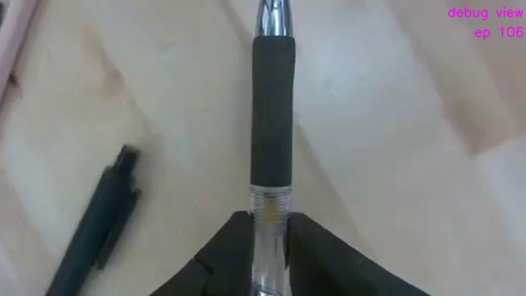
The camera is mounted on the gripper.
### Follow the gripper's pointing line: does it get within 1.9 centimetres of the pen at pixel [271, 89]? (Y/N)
N

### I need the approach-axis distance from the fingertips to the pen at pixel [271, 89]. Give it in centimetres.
1.0 centimetres

